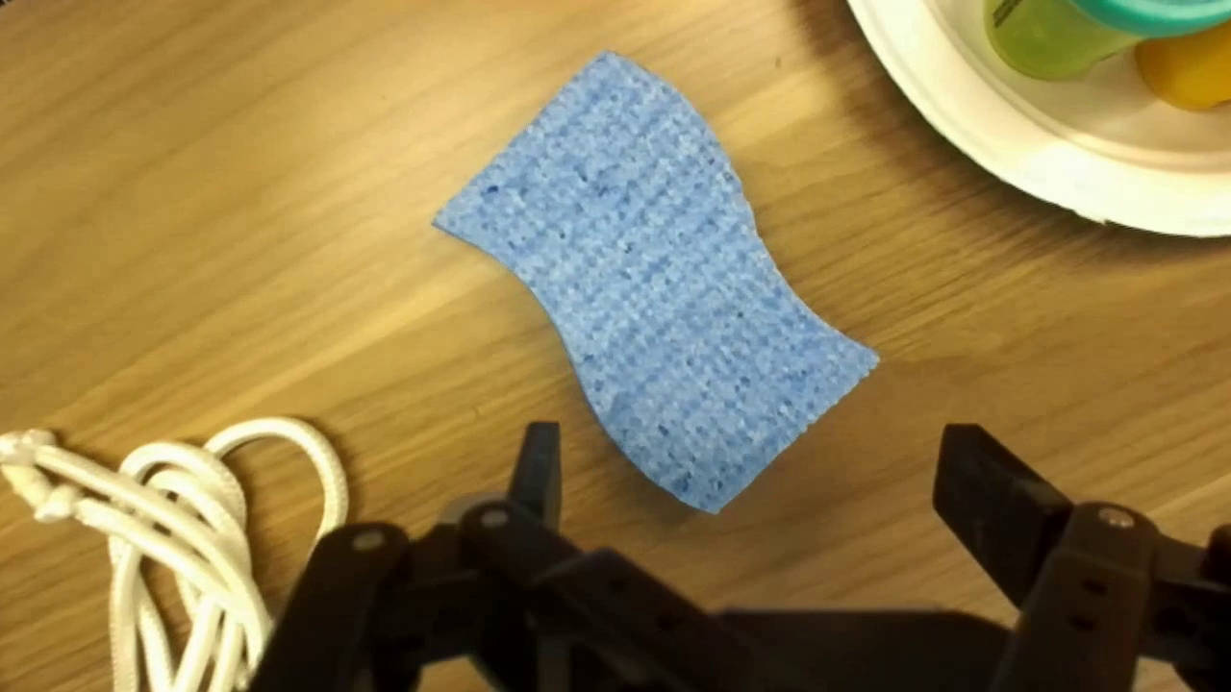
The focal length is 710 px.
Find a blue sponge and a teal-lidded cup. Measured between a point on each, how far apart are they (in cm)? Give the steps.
Blue sponge: at (604, 208), depth ≈ 18.1 cm
Teal-lidded cup: at (1053, 37), depth ≈ 17.0 cm
Difference in the image plane ≈ 11.5 cm
Depth difference = 18.1 - 17.0 = 1.1 cm
Distance = sqrt(difference in the image plane^2 + depth difference^2) = sqrt(11.5^2 + 1.1^2) = 11.6 cm
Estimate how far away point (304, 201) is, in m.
0.202
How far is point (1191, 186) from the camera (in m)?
0.184
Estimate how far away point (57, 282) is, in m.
0.204
